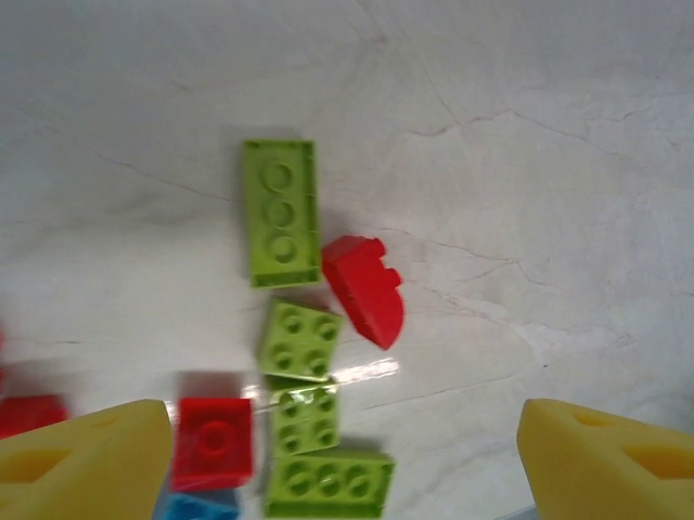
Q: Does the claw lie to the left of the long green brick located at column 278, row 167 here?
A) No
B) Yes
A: A)
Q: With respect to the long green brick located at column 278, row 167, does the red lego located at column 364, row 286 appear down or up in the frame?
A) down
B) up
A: A)
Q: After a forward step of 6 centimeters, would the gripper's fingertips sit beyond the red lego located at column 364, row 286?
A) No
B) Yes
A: A)
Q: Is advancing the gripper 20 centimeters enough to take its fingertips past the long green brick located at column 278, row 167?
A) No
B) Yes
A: B)
